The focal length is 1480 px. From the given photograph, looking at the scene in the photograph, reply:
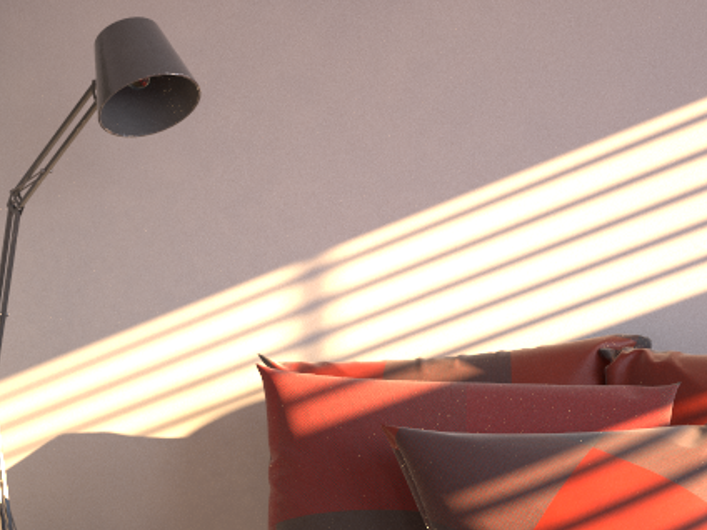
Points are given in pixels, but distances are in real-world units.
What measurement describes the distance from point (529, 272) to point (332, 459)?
766 millimetres

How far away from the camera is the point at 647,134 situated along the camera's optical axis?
10.1 ft

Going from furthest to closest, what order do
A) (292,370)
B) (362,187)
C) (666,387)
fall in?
(362,187), (292,370), (666,387)

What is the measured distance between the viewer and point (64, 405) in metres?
3.37

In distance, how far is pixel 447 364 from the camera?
2.92 metres

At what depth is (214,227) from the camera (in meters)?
3.29

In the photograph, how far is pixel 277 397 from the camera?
2.68 m

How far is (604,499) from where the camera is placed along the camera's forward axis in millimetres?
2346

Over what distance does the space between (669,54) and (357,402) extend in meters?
1.00

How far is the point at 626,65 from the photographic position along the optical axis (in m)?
3.09

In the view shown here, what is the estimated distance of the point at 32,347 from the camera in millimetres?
3392

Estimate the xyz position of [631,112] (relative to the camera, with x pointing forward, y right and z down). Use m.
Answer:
(3.09, 0.55, -0.30)

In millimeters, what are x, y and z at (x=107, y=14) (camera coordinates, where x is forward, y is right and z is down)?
(3361, -559, -570)

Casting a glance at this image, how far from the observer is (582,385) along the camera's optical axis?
2711 millimetres

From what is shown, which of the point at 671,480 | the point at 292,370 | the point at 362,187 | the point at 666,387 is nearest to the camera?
the point at 671,480

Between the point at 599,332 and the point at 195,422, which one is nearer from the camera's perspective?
the point at 599,332

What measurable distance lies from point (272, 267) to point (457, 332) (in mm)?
430

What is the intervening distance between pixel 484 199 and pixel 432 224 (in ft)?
0.39

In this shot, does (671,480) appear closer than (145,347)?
Yes

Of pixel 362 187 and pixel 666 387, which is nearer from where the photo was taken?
pixel 666 387

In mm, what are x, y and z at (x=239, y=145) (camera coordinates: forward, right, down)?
(3283, -253, -263)

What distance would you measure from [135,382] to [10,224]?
479 mm

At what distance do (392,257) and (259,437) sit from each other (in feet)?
1.62
